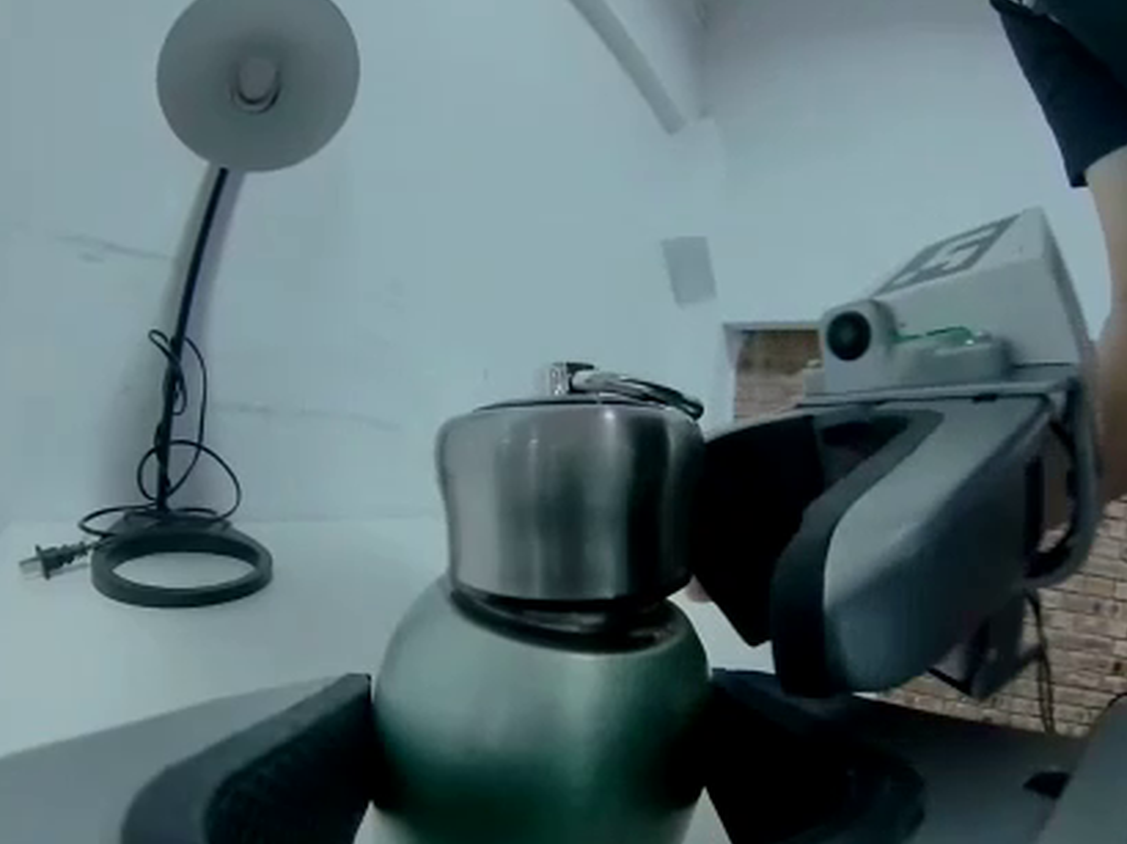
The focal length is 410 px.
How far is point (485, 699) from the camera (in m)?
0.073
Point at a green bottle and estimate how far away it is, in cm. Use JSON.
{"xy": [540, 793], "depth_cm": 6.8}
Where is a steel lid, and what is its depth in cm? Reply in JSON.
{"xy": [567, 504], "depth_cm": 7.3}
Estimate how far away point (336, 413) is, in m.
0.534
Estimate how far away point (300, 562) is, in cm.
36.1
